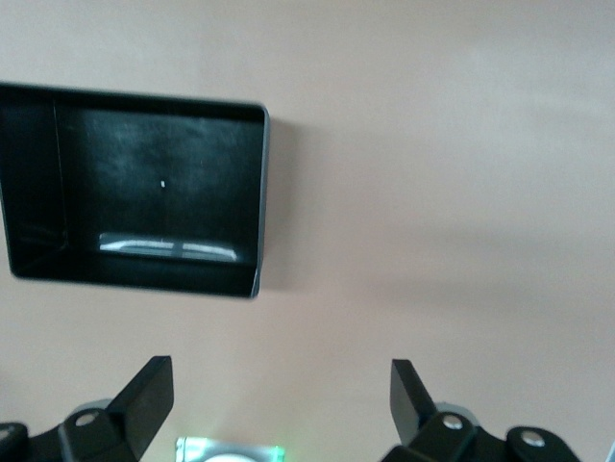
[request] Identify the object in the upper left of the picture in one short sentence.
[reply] It is a black rectangular bin or tray.
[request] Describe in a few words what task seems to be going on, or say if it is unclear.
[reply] Unclear; gripper near an empty black bin
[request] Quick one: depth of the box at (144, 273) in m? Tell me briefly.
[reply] Around 0.523 metres.
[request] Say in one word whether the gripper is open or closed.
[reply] Open
